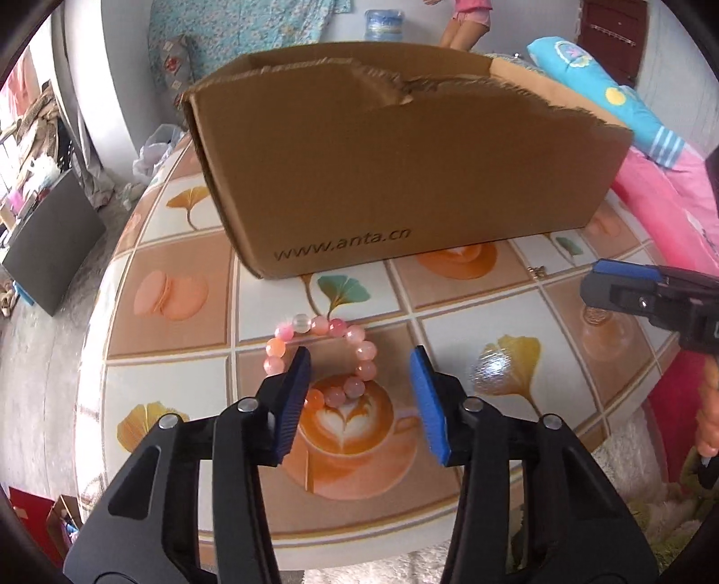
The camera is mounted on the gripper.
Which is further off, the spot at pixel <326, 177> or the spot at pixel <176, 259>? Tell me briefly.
the spot at pixel <176, 259>
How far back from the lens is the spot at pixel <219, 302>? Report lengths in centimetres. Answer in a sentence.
It's about 14.6 centimetres away.
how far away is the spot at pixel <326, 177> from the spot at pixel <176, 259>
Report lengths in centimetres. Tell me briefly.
Roughly 13.2 centimetres in a straight line.
